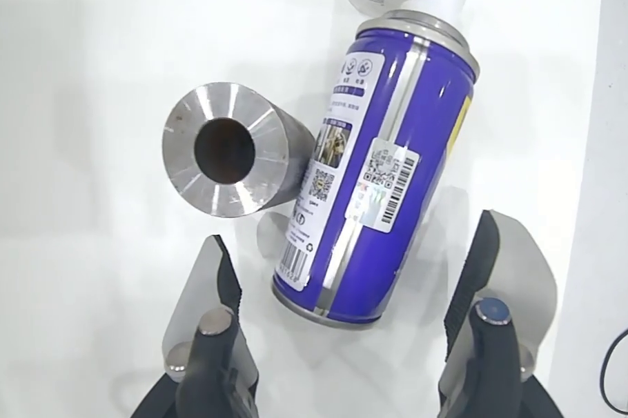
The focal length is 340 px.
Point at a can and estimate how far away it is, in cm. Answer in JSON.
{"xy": [408, 74], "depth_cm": 9.5}
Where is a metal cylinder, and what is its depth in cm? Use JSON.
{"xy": [254, 138], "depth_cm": 9.4}
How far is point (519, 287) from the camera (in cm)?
8.8
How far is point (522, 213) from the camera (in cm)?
14.7
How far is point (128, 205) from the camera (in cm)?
15.7
